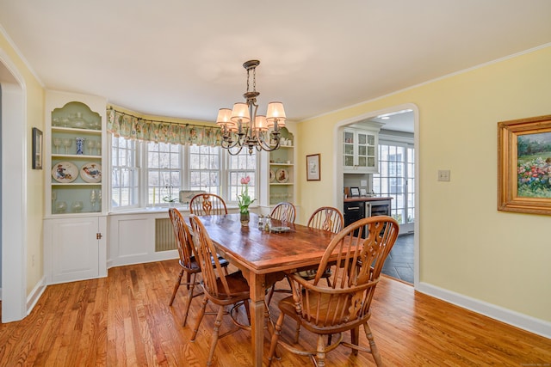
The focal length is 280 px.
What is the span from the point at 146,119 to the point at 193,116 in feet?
2.38

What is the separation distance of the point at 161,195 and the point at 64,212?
1401 mm

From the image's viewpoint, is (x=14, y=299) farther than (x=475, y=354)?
Yes

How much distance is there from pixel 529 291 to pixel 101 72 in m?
4.39

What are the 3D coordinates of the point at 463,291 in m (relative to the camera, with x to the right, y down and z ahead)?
(1.87, 1.08, 2.80)

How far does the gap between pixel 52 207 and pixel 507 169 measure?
4.89m

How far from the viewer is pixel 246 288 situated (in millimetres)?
2033

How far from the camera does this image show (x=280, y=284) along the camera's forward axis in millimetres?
3398

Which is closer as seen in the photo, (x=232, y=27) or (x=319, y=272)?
(x=319, y=272)

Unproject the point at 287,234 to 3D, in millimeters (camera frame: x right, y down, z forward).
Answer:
(102, 447, 2479)

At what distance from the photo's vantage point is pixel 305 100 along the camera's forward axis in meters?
3.84

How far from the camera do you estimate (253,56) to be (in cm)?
243

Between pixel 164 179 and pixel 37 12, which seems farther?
pixel 164 179

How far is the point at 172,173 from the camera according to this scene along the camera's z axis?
4.81 m

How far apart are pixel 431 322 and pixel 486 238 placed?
3.12ft

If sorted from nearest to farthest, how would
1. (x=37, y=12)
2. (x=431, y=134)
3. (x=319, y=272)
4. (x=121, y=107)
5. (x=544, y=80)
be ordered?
(x=319, y=272)
(x=37, y=12)
(x=544, y=80)
(x=431, y=134)
(x=121, y=107)

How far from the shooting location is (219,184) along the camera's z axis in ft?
17.0

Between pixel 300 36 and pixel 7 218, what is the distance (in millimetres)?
2914

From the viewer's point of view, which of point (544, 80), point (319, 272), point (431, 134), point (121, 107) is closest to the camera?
point (319, 272)

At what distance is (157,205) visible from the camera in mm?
4680

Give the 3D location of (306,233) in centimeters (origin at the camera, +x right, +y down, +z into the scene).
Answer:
(28, 45, 251)

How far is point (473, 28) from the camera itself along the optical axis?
2.01 m

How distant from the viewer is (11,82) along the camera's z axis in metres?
2.43
